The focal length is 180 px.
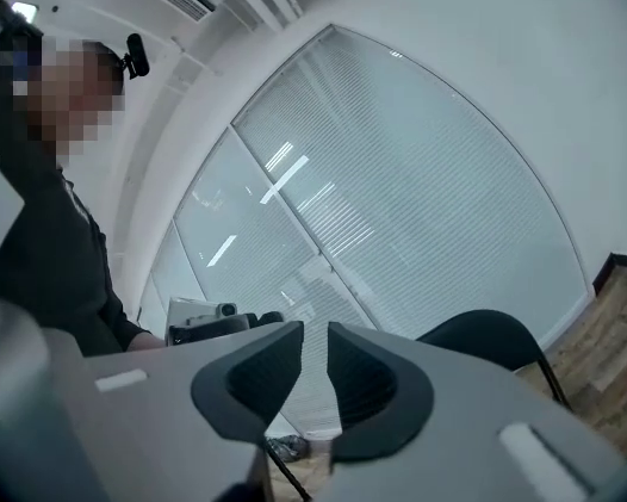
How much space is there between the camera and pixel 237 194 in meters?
1.169

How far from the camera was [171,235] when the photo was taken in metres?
1.649

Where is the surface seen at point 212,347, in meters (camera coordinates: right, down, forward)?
(-0.047, 0.045, 0.074)

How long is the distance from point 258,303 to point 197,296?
780 millimetres

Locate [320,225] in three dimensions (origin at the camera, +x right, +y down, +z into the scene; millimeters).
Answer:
(34, -132, 938)

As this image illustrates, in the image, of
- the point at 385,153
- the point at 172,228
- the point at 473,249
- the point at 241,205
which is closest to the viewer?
the point at 473,249

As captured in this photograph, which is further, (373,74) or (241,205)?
(241,205)

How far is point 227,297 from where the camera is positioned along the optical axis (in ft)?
4.274

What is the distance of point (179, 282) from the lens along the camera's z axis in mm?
1640

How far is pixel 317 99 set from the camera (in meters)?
0.869

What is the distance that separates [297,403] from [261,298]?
0.848m

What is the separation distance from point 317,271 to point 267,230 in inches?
15.70

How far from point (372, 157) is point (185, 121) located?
6.097 ft

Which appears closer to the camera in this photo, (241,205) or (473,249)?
(473,249)

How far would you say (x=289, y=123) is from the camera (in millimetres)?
958

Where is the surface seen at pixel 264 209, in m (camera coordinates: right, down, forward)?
(-0.309, -0.257, 1.080)

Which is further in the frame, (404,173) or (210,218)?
(210,218)

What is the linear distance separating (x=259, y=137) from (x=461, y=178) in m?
1.214

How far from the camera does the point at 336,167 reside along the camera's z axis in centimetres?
87.0

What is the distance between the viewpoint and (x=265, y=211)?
107.6 centimetres

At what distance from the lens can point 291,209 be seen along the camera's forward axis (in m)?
0.997

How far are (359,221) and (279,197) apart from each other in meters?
0.486

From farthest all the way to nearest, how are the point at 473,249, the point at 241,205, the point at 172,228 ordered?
the point at 172,228 → the point at 241,205 → the point at 473,249
